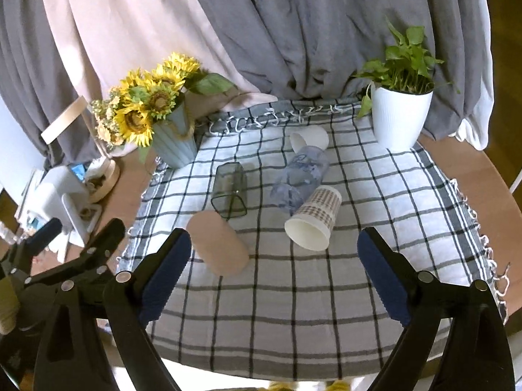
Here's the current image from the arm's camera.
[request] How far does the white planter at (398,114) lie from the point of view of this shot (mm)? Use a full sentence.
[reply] Measured from the camera, the white planter at (398,114) is 387 mm away.
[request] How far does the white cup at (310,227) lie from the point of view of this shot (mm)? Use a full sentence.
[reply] Measured from the camera, the white cup at (310,227) is 310 mm away.
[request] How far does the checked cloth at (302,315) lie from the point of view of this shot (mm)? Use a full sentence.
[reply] Measured from the camera, the checked cloth at (302,315) is 270 mm away.
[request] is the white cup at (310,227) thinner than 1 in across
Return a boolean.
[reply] False
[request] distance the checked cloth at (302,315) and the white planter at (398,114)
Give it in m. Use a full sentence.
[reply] The 3D distance between the checked cloth at (302,315) and the white planter at (398,114) comes to 0.397 m.
